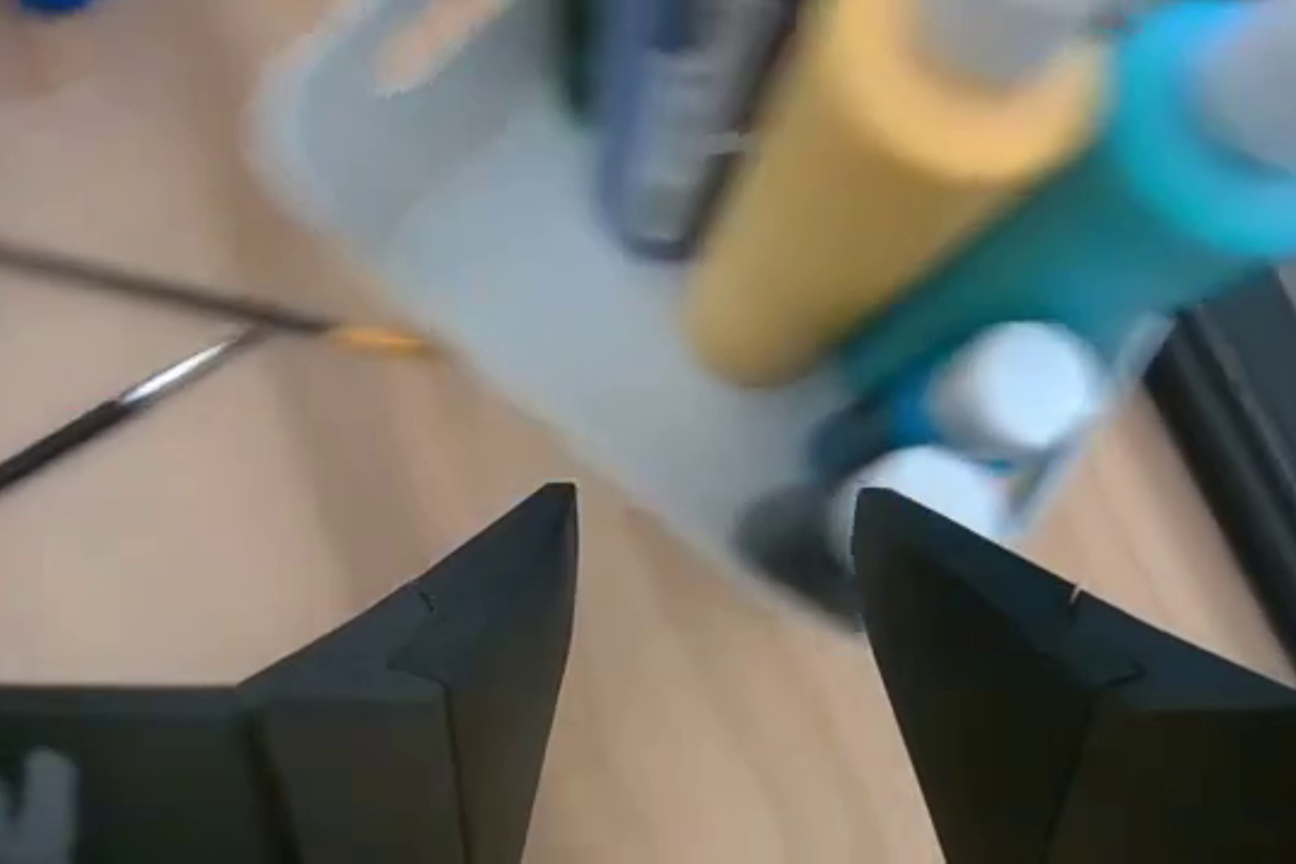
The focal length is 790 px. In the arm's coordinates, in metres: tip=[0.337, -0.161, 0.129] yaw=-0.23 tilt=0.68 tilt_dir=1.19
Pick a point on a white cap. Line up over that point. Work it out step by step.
White cap: pixel (1012, 394)
Where the gripper would land: (633, 633)
Error right in the image ≈ 0.067 m
Error up in the image ≈ 0.040 m
Image right, in the arm's axes = (cos(yaw), sin(yaw)) = (cos(-0.23), sin(-0.23)) = (0.974, -0.228)
Image up, in the arm's axes = (-sin(yaw), cos(yaw)) = (0.228, 0.974)
Move = error right * image right + error up * image up = 0.067 * (0.974, -0.228) + 0.040 * (0.228, 0.974) = (0.074, 0.024) m
Goal = tip + move = (0.337, -0.161) + (0.074, 0.024) = (0.411, -0.137) m
Distance to move = sqrt(0.074^2 + 0.024^2) = 0.078 m
Lined up to begin with (within 0.02 m)? 0.078 >= 0.02, so no
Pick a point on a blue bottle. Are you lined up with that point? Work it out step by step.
Blue bottle: pixel (1217, 187)
Where the gripper would land: (633, 633)
Error right in the image ≈ 0.088 m
Error up in the image ≈ 0.067 m
Image right, in the arm's axes = (cos(yaw), sin(yaw)) = (cos(-0.23), sin(-0.23)) = (0.974, -0.228)
Image up, in the arm's axes = (-sin(yaw), cos(yaw)) = (0.228, 0.974)
Move = error right * image right + error up * image up = 0.088 * (0.974, -0.228) + 0.067 * (0.228, 0.974) = (0.101, 0.045) m
Goal = tip + move = (0.337, -0.161) + (0.101, 0.045) = (0.438, -0.116) m
Distance to move = sqrt(0.101^2 + 0.045^2) = 0.111 m
Lined up (within 0.02 m)? 0.111 >= 0.02, so no
